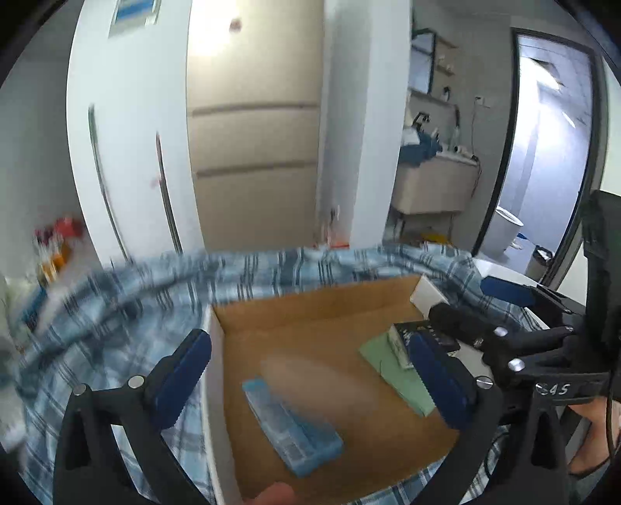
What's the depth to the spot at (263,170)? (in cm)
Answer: The depth is 88.1 centimeters.
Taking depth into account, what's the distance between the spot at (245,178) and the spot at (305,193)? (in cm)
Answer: Close to 26.8 centimeters.
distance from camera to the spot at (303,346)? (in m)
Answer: The spot at (303,346) sits about 0.218 meters away.
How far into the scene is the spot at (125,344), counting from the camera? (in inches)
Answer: That's 7.1 inches.
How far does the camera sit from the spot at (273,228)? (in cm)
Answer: Maybe 104.7 centimeters.
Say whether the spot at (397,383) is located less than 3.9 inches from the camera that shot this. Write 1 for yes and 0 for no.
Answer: 0
